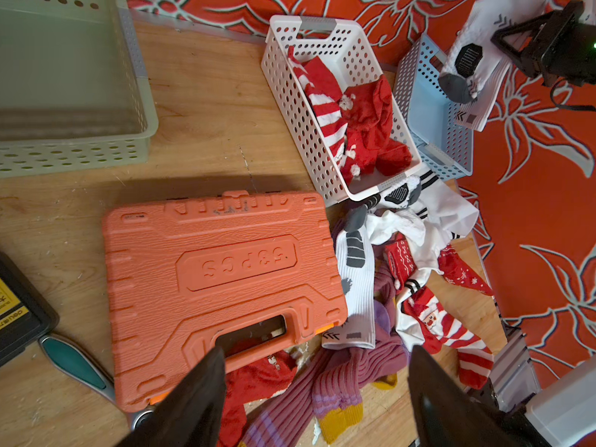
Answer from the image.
(1) What's the camera depth reading for the spot at (x=353, y=365)? Report lengths in centimetres. A rough figure will do.
Solution: 32
(2) What's the camera depth reading for the spot at (x=215, y=381)? Report lengths in centimetres. A rough figure will do.
Solution: 9
(3) What's the camera depth reading for the spot at (x=556, y=403)? Report lengths in centimetres. A rough figure will do.
Solution: 37
(4) What's the camera depth reading for the spot at (x=62, y=422)? Report lengths in centimetres. A rough figure will do.
Solution: 26
(5) What's the camera depth reading for the spot at (x=505, y=178)? Report lengths in centimetres. A rough figure will do.
Solution: 62
(6) What's the camera depth reading for the spot at (x=381, y=276)? Report lengths in centimetres. A rough figure will do.
Solution: 43
